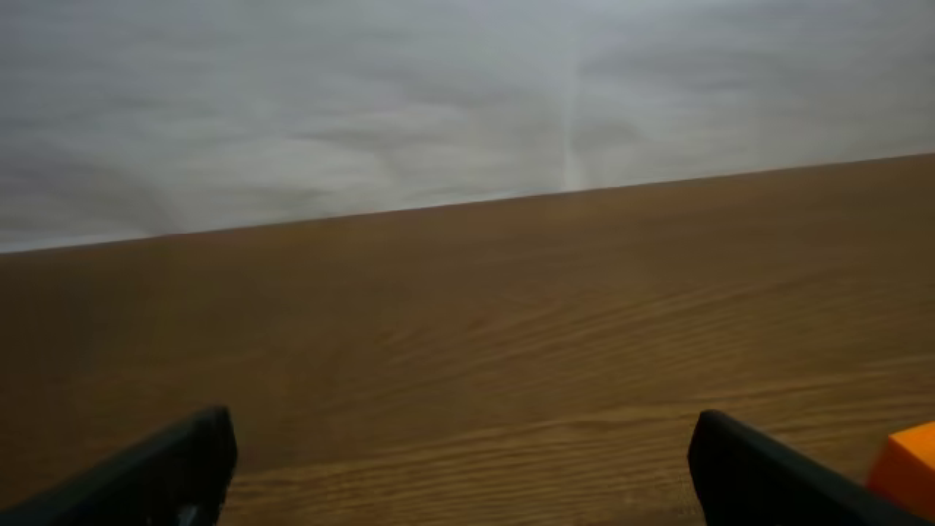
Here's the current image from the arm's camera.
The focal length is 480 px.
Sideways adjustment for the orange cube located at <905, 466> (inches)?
That's 8 inches right.

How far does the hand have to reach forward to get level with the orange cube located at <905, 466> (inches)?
About 4 inches, forward only.

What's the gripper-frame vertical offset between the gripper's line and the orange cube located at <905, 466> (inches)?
Move 4 inches down.

